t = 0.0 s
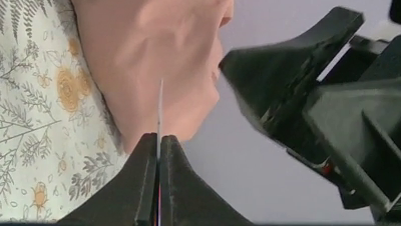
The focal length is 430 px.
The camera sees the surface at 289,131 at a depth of 0.273m.
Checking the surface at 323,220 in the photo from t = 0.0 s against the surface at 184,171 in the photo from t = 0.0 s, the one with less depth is the surface at 184,171 in the photo from t = 0.0 s.
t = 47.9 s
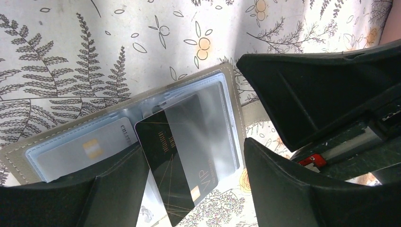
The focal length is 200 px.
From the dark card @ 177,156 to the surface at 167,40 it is 0.083m.
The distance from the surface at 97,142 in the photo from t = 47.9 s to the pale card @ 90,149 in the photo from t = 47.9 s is 0.006m.
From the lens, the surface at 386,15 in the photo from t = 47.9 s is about 0.250m away.
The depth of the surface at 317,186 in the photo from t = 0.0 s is 0.813m.
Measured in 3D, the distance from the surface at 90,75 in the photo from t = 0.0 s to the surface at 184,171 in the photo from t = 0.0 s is 0.382m.
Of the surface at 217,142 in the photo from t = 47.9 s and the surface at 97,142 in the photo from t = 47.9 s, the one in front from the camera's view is the surface at 97,142 in the photo from t = 47.9 s.
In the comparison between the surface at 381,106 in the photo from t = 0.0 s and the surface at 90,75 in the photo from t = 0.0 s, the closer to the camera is the surface at 381,106 in the photo from t = 0.0 s.
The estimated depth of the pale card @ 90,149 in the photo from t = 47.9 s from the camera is 0.130m.
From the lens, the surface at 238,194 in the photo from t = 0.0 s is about 0.840m away.
